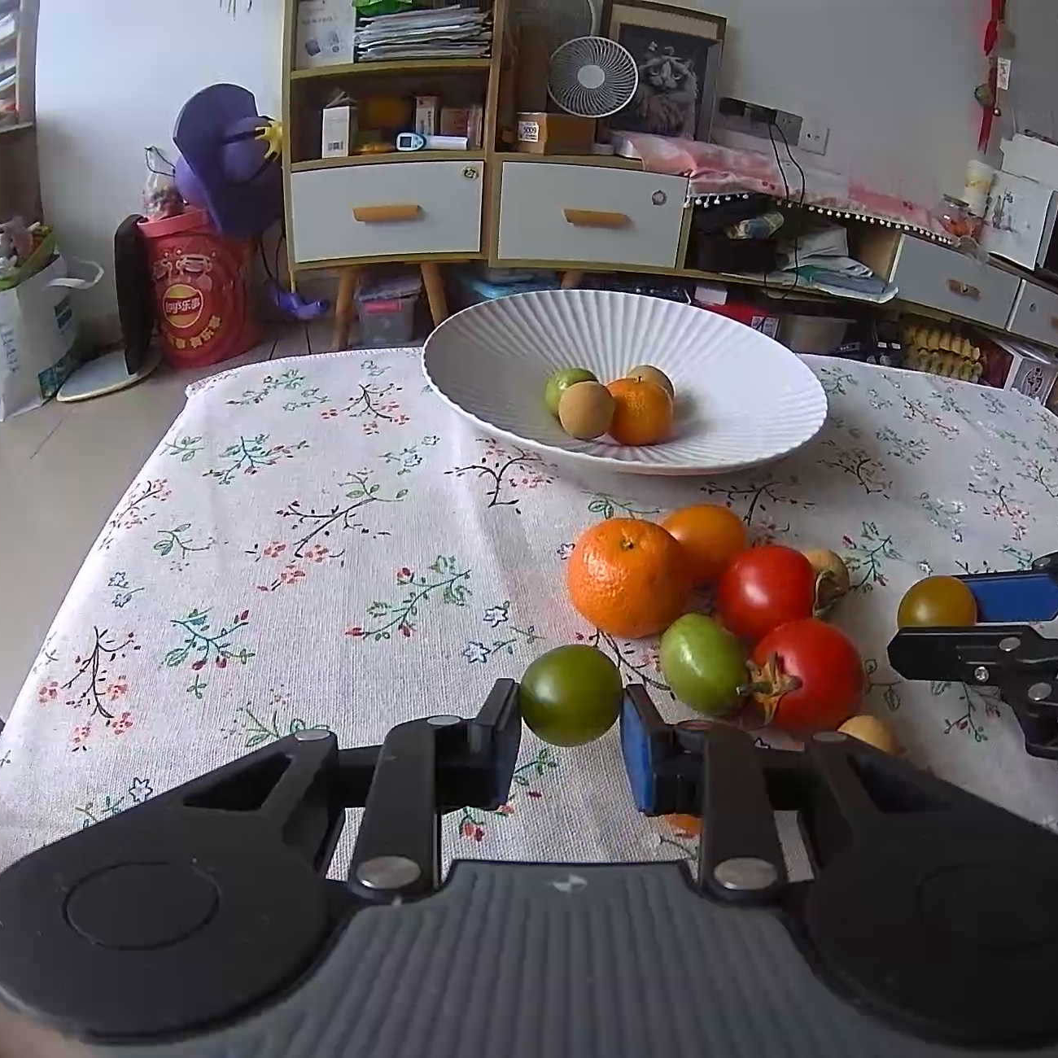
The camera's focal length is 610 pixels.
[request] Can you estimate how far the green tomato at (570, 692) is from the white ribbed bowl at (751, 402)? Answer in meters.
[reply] 0.223 m
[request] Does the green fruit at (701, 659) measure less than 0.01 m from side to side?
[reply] no
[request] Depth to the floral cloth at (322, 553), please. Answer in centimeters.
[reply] 23.2 cm
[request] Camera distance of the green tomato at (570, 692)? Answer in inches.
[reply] 5.7 in
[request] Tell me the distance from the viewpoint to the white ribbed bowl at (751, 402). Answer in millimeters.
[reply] 308 mm
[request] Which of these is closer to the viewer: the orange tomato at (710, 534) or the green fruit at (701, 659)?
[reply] the green fruit
